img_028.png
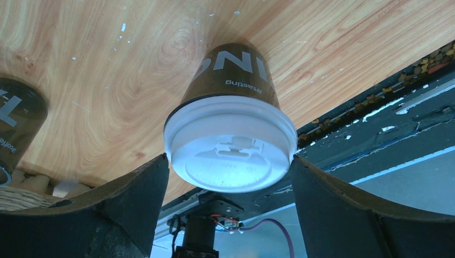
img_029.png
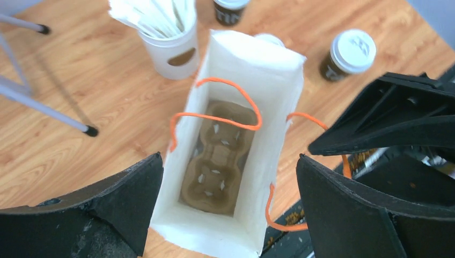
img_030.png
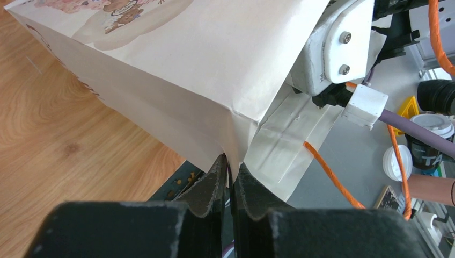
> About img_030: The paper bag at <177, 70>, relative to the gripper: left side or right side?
left
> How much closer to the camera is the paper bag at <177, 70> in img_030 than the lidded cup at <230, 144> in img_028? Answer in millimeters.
23
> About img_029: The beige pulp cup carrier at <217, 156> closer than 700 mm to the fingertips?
Yes.
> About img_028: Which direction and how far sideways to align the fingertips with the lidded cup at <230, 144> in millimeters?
1 right
